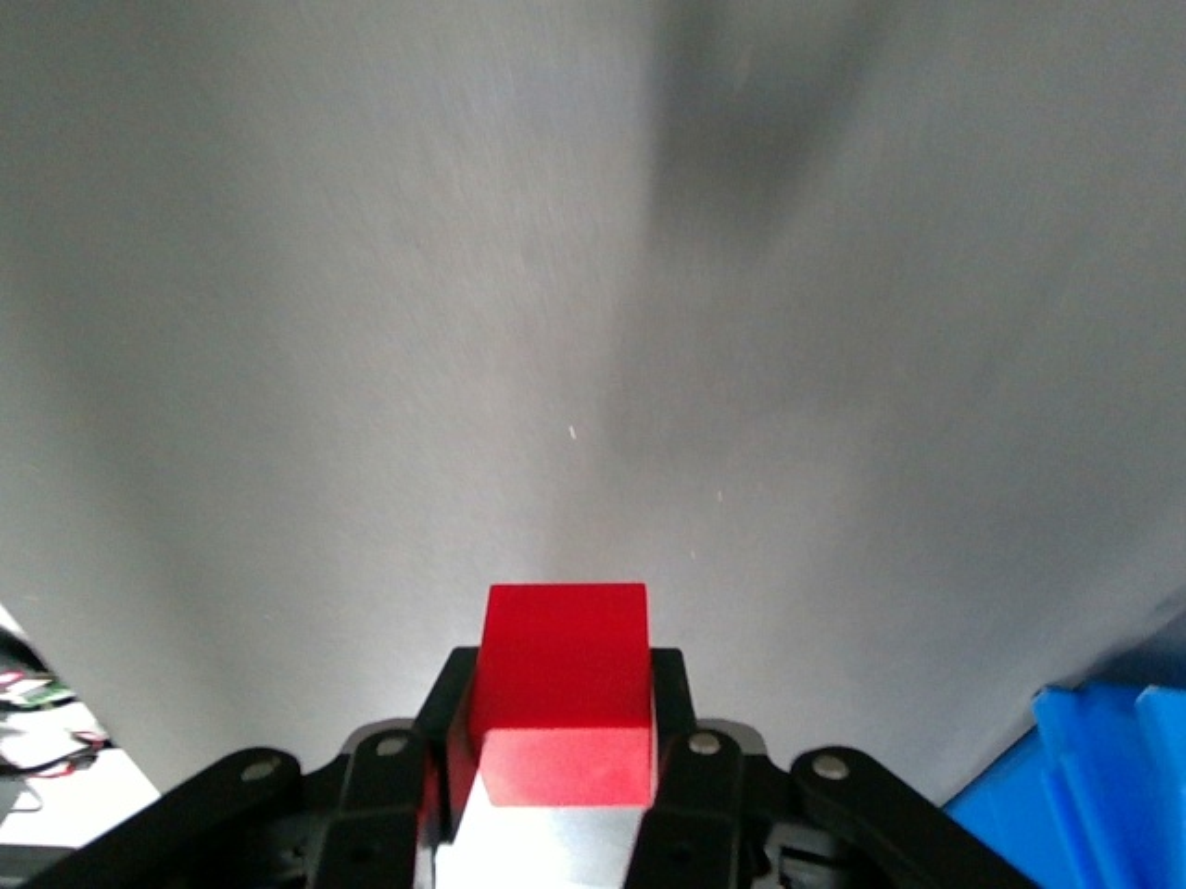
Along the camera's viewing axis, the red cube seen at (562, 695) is 0.137 m out.
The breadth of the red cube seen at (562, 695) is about 0.035 m.
